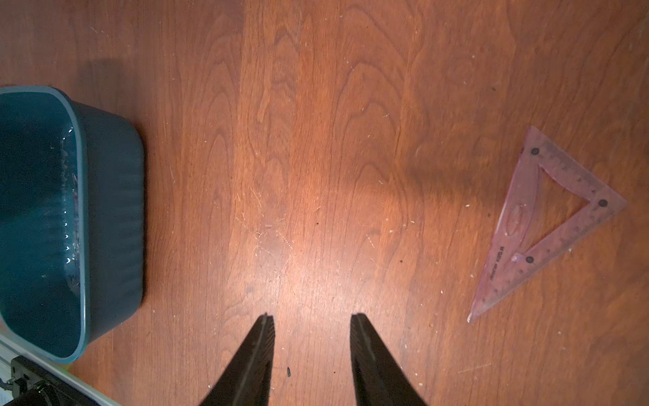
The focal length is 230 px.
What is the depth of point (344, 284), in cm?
19.5
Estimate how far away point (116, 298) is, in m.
0.23
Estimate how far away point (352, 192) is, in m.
0.19
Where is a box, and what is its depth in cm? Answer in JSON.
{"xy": [115, 197], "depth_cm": 21.6}
